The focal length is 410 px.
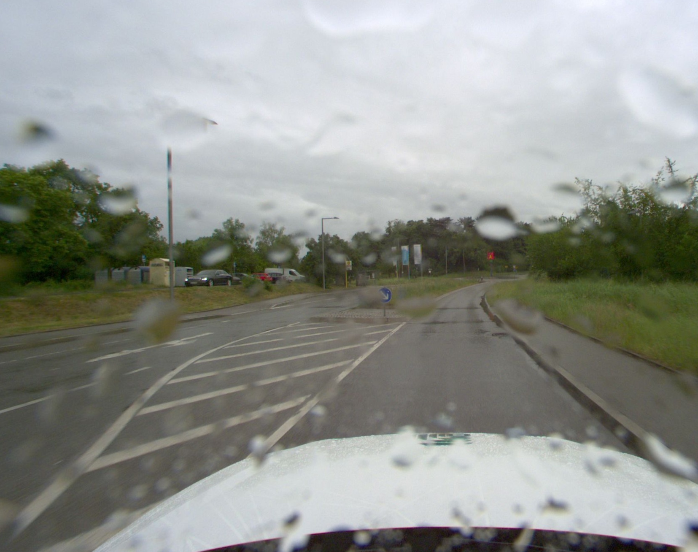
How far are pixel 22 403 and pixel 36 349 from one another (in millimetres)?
5940

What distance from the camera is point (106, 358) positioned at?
915 cm

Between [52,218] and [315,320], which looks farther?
[52,218]

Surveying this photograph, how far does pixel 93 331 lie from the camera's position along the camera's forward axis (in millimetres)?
13760

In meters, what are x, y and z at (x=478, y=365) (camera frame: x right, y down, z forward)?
(2.31, 1.56, 6.87)

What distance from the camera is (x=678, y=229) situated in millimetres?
19998

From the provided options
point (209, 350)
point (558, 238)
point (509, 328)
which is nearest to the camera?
point (209, 350)

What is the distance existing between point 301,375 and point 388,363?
1573mm

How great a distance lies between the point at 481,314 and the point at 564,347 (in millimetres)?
9867

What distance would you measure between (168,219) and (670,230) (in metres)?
26.8

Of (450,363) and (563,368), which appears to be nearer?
(563,368)

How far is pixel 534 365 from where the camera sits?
6659 millimetres

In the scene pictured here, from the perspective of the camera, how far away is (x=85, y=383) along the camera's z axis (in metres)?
6.87

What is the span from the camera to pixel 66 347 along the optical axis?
11114 millimetres

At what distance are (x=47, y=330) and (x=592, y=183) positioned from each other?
26137mm

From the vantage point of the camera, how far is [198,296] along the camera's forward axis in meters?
24.9

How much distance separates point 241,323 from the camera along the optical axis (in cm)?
1507

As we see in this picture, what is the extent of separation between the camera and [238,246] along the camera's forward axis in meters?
48.3

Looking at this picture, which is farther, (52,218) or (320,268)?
(320,268)

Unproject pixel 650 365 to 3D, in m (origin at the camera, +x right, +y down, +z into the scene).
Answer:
(4.56, 1.34, 5.41)

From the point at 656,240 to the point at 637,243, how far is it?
2.12 meters

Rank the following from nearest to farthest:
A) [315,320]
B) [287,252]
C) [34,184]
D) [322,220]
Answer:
1. [315,320]
2. [34,184]
3. [322,220]
4. [287,252]

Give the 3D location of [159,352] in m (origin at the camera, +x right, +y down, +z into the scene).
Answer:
(-3.83, 1.59, 9.65)
